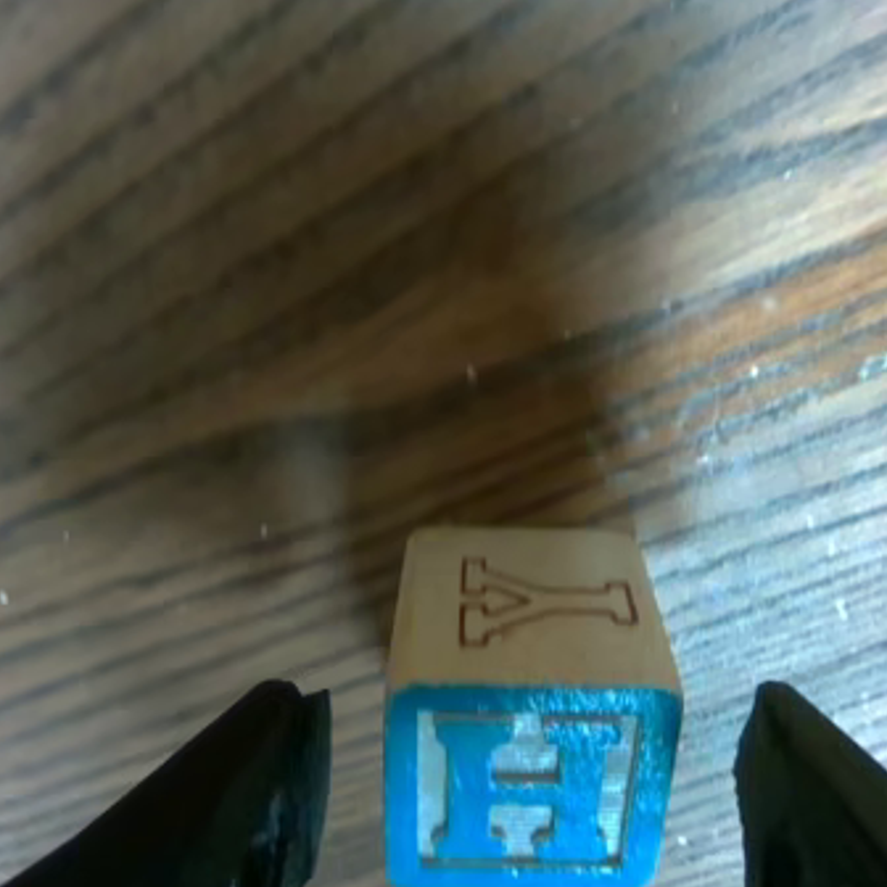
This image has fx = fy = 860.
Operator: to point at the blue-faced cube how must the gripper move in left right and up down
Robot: right 0.4 cm / up 0.8 cm
